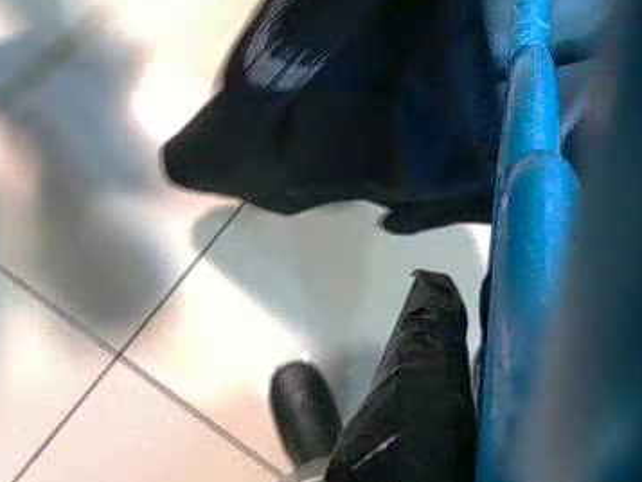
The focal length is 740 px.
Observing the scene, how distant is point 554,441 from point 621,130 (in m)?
0.033

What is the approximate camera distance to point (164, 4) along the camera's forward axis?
0.733 m

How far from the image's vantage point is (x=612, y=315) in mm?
65

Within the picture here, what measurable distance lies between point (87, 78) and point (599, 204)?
0.714m

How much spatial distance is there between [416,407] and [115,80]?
2.315 ft

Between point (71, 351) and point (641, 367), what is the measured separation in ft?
2.311

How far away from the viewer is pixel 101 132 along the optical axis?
726 millimetres

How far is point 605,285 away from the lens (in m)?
0.067

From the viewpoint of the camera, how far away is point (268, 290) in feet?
2.398

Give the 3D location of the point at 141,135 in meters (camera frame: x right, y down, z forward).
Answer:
(-0.175, -0.103, 0.729)

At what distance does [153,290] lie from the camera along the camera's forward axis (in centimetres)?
72.0

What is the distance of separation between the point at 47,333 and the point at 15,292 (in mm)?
49

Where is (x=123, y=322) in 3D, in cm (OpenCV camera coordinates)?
(-18.7, 7.7, 71.6)

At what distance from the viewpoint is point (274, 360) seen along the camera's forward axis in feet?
2.382

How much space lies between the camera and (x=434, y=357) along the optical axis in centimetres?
8.8

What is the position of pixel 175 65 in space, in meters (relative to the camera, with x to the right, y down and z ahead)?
(-0.144, -0.175, 0.737)

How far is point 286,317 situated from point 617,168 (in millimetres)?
666

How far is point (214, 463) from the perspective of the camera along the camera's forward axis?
71.3 centimetres
